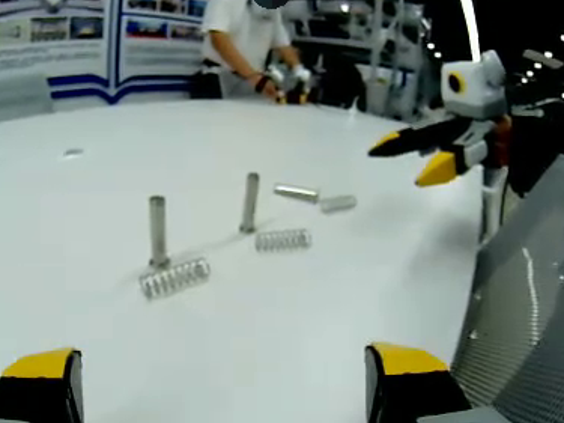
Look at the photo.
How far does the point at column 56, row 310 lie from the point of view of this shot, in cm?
Somewhere near 16.6 centimetres.

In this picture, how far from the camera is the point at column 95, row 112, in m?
Roughly 0.852 metres from the viewpoint.

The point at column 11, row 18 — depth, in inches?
45.2 inches.

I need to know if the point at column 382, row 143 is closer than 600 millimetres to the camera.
yes

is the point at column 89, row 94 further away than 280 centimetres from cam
no

